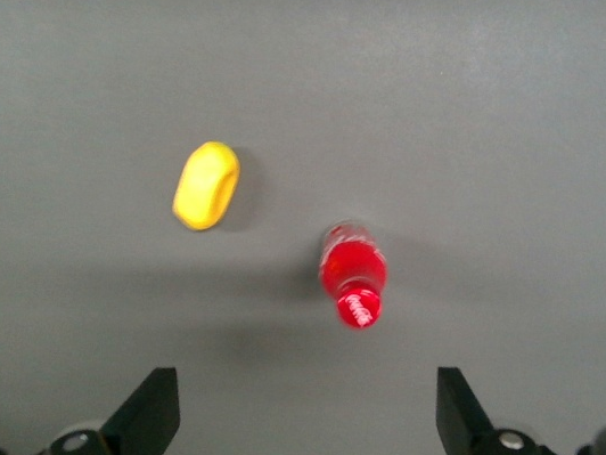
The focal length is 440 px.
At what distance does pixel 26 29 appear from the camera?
0.410 m

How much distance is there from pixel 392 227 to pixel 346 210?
48mm

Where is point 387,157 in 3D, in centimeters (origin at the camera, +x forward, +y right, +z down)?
(41.6, 8.1, -6.7)

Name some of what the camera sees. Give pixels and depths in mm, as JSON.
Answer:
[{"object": "bottle", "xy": [352, 276], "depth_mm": 268}]

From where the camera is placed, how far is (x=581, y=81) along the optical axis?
1.302ft

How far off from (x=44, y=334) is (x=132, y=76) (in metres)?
0.274

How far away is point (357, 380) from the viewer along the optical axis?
45.7 cm

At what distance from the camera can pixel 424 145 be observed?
413 mm

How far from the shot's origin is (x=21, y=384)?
471 mm

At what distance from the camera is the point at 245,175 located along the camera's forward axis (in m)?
0.425

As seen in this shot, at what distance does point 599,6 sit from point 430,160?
0.209 meters

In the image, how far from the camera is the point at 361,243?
0.326 metres

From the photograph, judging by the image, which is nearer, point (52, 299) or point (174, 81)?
point (174, 81)

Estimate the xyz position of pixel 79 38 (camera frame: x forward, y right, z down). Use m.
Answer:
(0.409, -0.204, -0.173)

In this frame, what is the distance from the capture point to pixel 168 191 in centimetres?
43.0

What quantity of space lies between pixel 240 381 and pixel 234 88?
29.4 centimetres

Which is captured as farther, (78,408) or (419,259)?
(78,408)

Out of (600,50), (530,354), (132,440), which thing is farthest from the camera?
(530,354)
